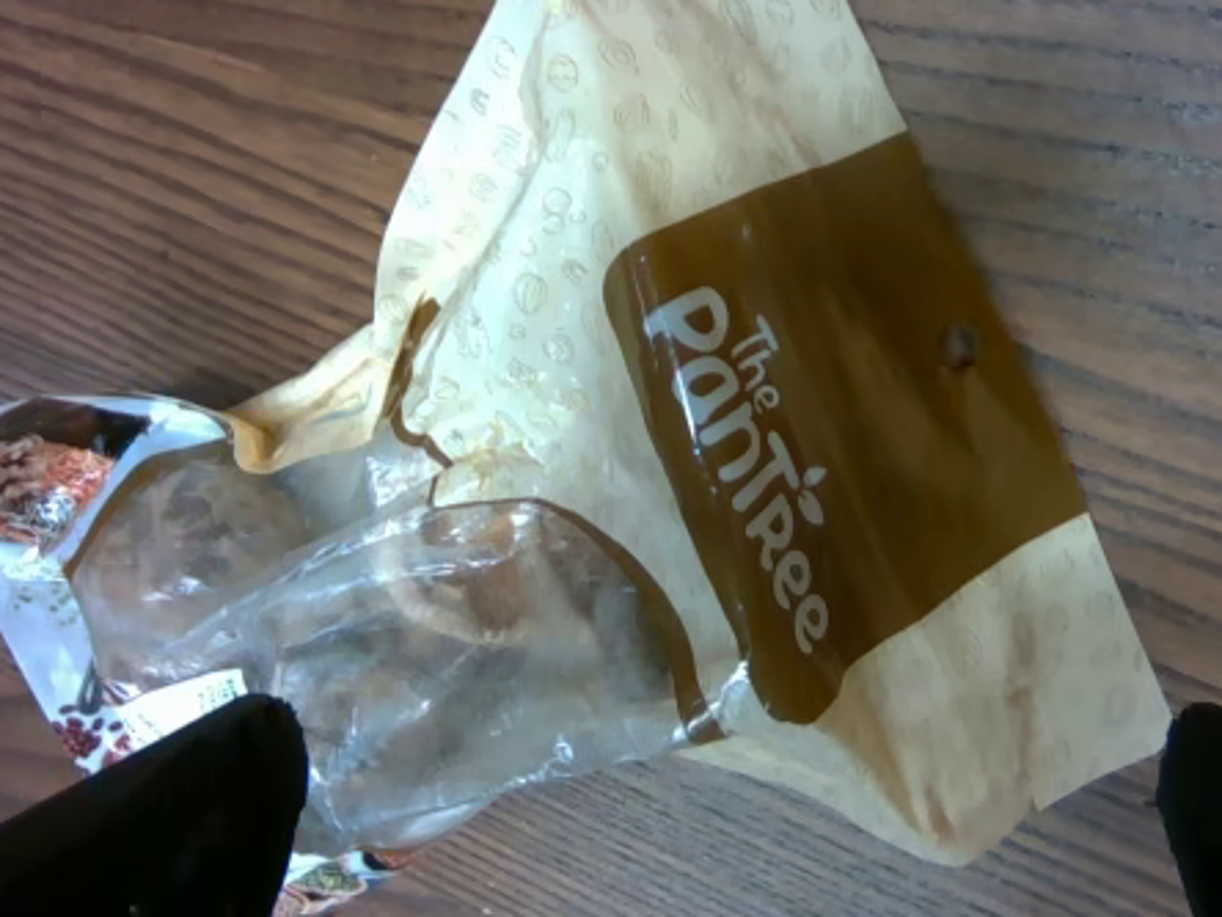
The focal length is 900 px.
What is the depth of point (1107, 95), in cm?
13.8
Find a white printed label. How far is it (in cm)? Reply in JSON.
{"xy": [174, 698], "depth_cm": 16.7}
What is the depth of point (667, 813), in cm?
18.1
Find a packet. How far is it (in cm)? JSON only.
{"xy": [645, 513], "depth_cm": 12.7}
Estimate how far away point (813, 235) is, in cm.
12.8
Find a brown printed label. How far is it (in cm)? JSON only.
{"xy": [851, 433], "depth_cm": 12.9}
